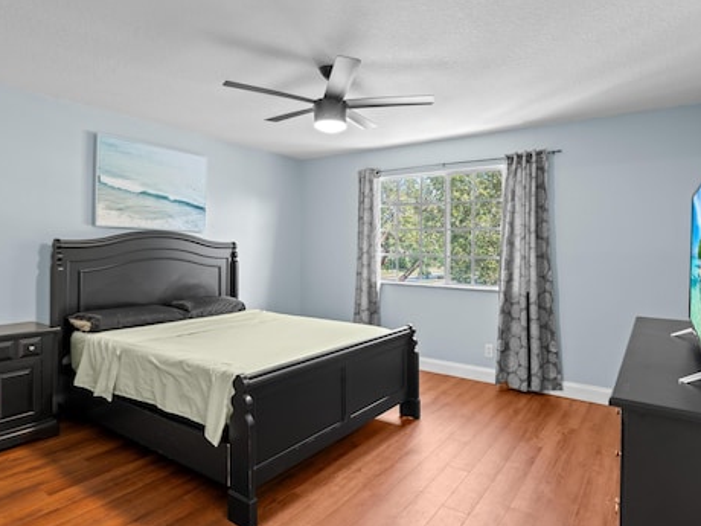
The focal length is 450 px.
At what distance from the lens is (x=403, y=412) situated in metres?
3.54

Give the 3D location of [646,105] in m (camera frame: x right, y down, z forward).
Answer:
(2.35, -1.24, 3.40)

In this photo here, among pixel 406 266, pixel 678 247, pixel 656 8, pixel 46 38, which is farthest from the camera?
pixel 406 266

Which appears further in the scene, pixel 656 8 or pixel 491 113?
pixel 491 113

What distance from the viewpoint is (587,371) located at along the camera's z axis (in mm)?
3848

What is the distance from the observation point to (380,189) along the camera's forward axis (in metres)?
5.17

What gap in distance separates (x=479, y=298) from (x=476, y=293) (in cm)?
5

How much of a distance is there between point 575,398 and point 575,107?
2471 millimetres

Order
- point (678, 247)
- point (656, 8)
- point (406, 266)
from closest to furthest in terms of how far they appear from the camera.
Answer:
point (656, 8), point (678, 247), point (406, 266)

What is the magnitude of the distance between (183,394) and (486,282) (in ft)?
10.0

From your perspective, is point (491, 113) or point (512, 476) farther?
point (491, 113)

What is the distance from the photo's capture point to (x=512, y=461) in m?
2.81

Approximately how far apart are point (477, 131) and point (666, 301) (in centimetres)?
219

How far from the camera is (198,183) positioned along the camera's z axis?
14.9ft

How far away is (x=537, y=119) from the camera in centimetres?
382

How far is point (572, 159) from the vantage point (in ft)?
12.7

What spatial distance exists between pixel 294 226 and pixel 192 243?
157 cm

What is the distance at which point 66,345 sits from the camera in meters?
3.57

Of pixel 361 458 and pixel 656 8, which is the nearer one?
pixel 656 8

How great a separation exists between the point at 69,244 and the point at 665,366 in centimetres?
390

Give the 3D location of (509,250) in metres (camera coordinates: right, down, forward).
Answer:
(1.50, -0.12, 4.14)

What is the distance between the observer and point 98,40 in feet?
8.42

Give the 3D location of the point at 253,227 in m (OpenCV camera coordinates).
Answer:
(-1.10, -0.41, 5.21)
